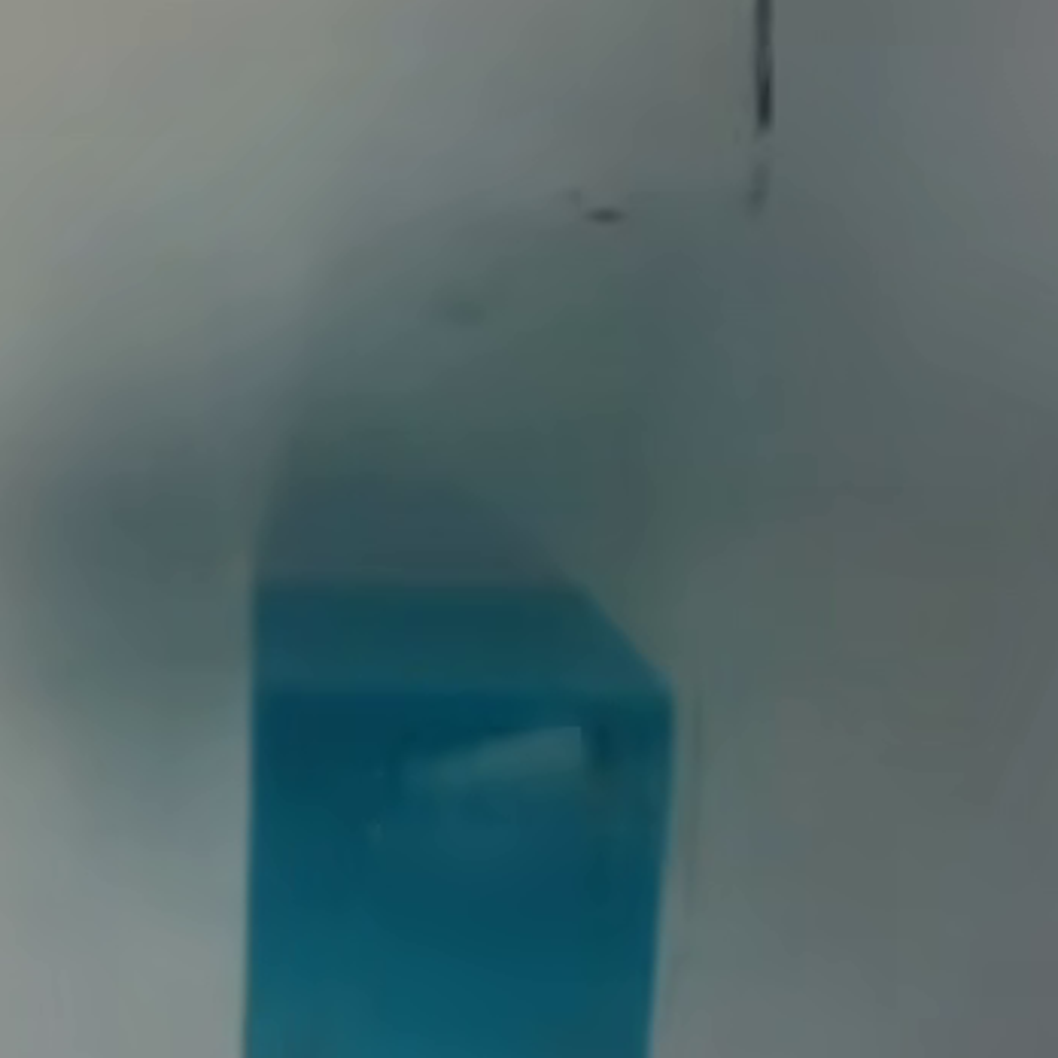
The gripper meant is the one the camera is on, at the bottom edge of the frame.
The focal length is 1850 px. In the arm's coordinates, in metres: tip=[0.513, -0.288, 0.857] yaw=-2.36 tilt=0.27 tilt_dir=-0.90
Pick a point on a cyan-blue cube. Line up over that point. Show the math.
Cyan-blue cube: pixel (457, 740)
Where the gripper would land: (383, 827)
Gap right in the image ≈ 0.008 m
Gap up in the image ≈ 0.008 m
Image right, in the arm's axes = (cos(yaw), sin(yaw)) = (cos(-2.36), sin(-2.36)) = (-0.710, -0.704)
Image up, in the arm's axes = (-sin(yaw), cos(yaw)) = (0.704, -0.710)
Move = gap right · image right + gap up · image up = 0.008 · (-0.710, -0.704) + 0.008 · (0.704, -0.710) = (0.000, -0.011) m
Goal = tip + move = (0.513, -0.288) + (0.000, -0.011) = (0.513, -0.299) m
Distance to move = √(0.000² + (-0.011)²) = 0.011 m
Already lined up (within 0.02 m)? 0.011 < 0.02, so yes
